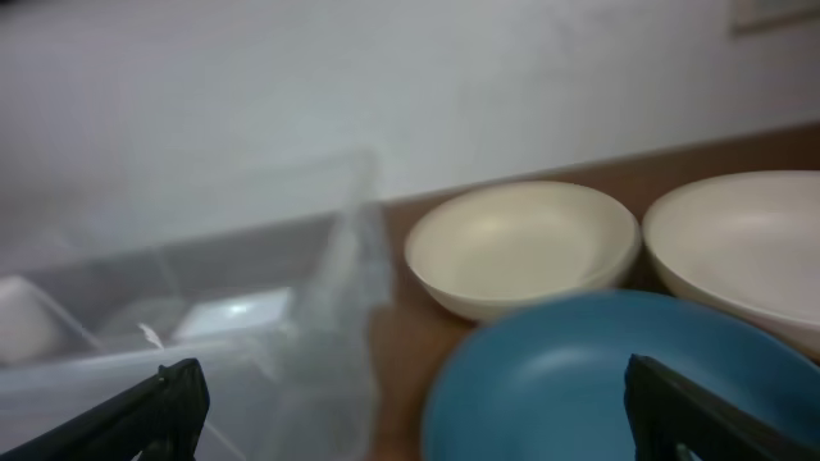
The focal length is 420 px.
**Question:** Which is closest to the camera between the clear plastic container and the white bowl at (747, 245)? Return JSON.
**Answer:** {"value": "white bowl"}

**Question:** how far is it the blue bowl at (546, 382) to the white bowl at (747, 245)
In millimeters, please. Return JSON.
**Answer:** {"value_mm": 233}

